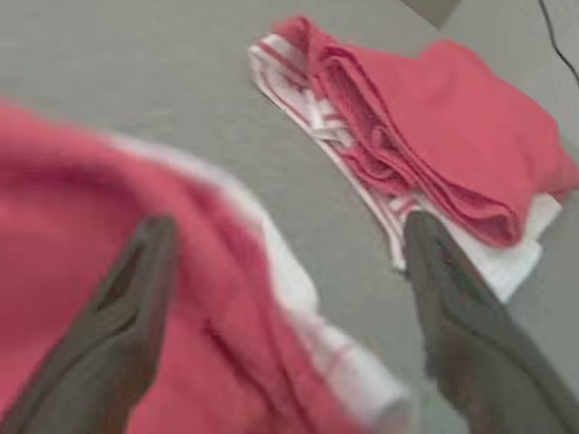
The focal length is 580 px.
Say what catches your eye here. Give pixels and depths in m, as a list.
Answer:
- folded red garment (439, 120): 0.314 m

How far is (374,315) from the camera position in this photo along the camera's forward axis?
235 mm

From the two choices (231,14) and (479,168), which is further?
(231,14)

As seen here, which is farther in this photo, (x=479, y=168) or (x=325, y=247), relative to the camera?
(x=479, y=168)

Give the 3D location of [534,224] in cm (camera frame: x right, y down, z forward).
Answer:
(14.0, 0.4, 32.8)

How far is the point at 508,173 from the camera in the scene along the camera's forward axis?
11.60 inches

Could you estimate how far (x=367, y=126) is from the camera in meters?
0.28

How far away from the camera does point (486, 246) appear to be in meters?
0.28

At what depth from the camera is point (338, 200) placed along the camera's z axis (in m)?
0.27

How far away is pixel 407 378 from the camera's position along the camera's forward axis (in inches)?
8.80

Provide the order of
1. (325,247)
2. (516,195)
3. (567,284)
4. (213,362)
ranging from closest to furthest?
(213,362), (325,247), (516,195), (567,284)

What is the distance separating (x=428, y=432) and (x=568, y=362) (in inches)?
4.39

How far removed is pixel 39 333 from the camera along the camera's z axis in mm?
154

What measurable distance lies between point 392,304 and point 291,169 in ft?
0.25

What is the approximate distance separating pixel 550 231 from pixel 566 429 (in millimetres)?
328

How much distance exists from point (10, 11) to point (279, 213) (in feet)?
0.51

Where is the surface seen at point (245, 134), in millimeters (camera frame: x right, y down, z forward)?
(-20, -39, 270)

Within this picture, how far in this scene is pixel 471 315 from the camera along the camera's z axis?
8.3cm
